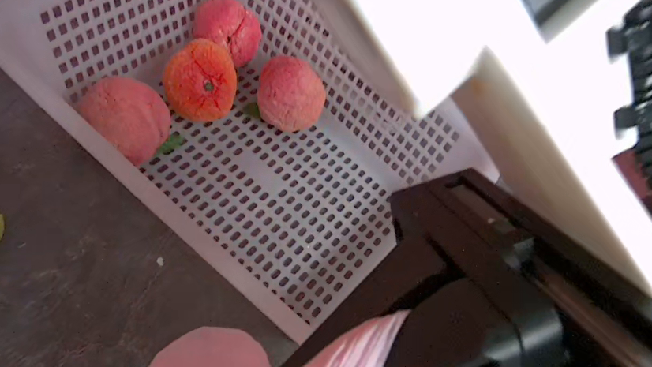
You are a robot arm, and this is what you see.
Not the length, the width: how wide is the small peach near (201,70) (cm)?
6.0 cm

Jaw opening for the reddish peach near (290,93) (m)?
0.063 m

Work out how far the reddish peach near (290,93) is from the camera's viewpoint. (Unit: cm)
49.0 cm

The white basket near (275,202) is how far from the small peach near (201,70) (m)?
0.123 m

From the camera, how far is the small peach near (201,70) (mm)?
459 mm

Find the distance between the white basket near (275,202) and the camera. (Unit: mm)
499 mm

